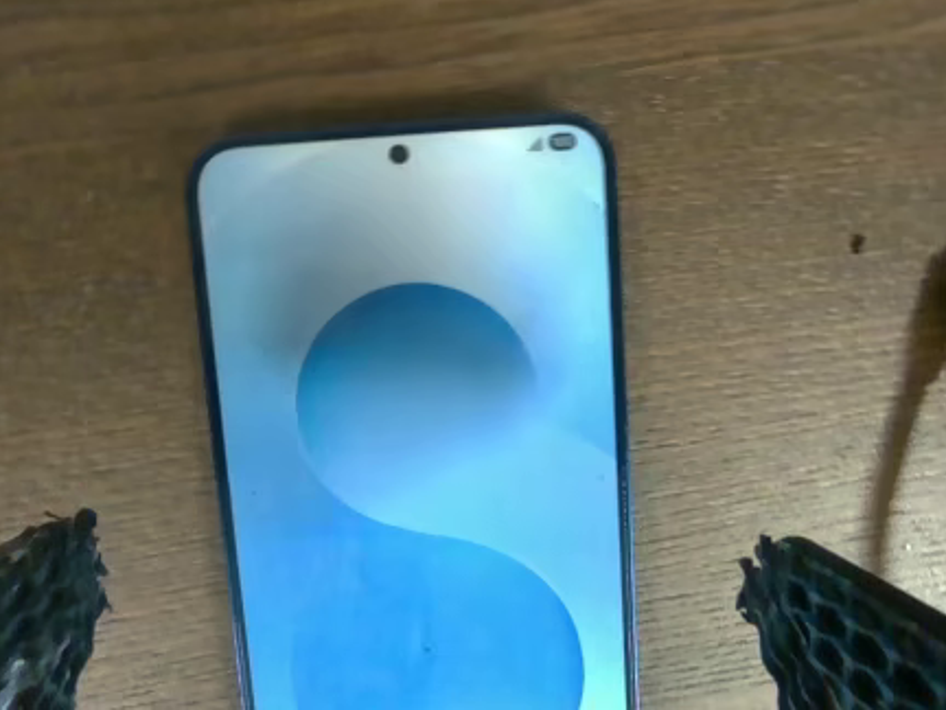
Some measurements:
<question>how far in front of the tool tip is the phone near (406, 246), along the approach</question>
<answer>48 mm</answer>
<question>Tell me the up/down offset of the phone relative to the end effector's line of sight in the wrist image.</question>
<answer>28 mm up</answer>
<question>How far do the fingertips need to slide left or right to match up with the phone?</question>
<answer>5 mm left</answer>
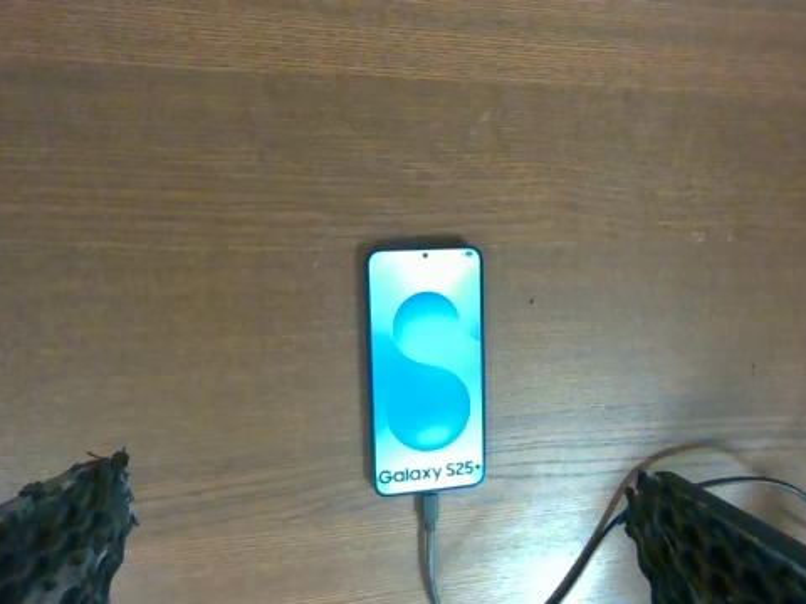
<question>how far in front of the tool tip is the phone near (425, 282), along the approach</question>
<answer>241 mm</answer>
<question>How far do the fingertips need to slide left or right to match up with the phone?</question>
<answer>22 mm right</answer>
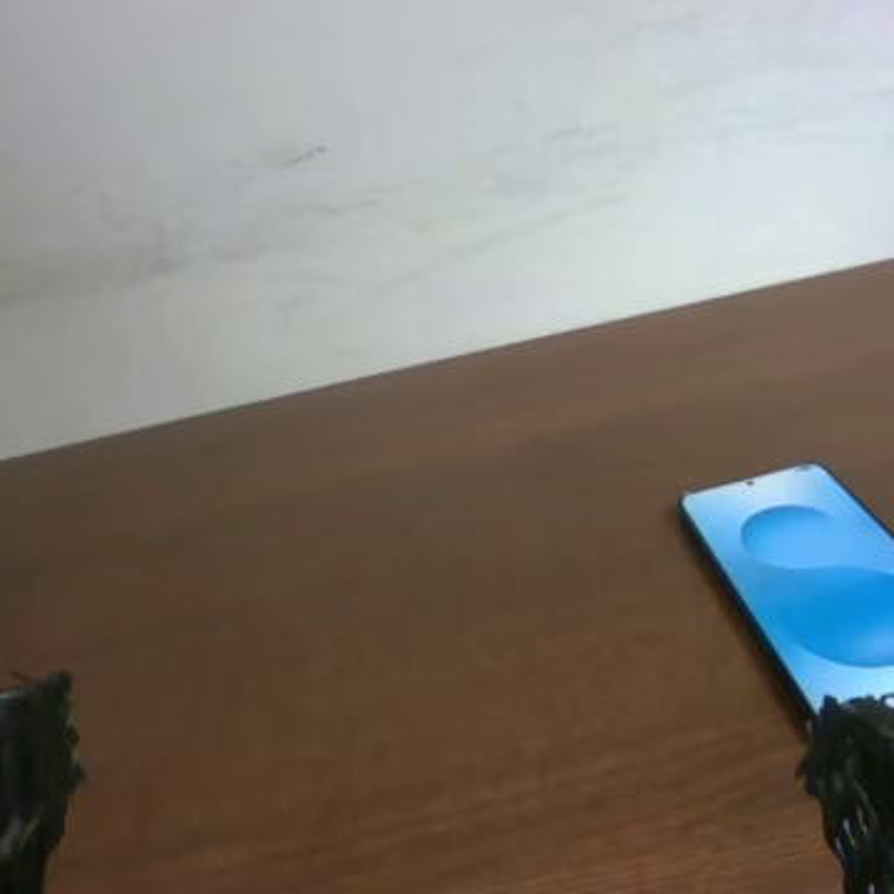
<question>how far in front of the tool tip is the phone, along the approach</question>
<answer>173 mm</answer>
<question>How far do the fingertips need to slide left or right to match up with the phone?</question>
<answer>156 mm right</answer>
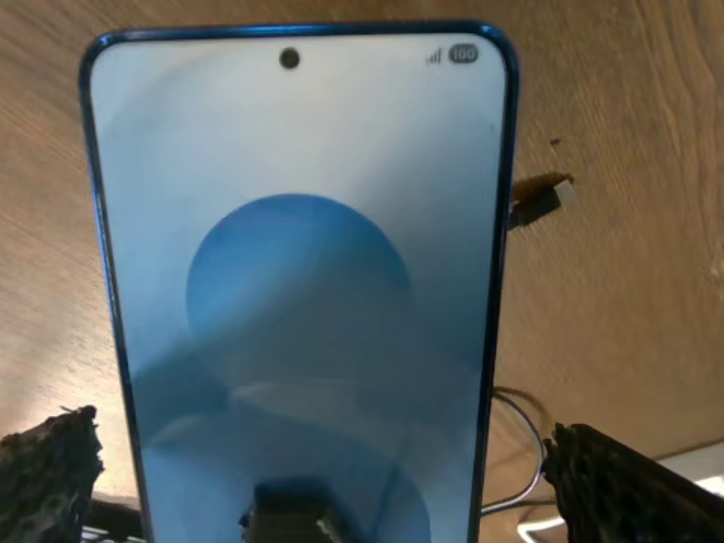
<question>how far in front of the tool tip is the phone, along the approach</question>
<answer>9 mm</answer>
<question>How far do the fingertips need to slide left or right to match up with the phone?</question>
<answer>4 mm left</answer>
